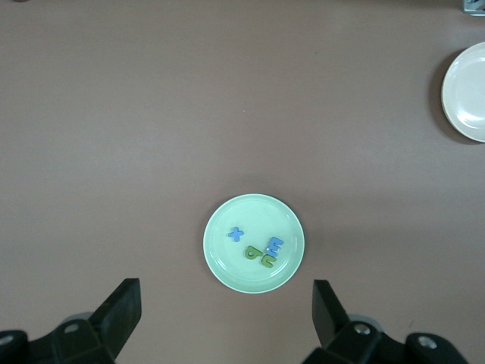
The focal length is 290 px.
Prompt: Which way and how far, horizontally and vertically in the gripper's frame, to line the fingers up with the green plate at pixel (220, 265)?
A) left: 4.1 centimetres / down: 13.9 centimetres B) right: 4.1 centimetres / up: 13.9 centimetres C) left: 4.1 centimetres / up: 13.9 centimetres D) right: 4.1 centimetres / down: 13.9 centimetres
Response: A) left: 4.1 centimetres / down: 13.9 centimetres

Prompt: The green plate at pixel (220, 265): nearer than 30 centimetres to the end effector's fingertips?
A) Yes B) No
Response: B) No

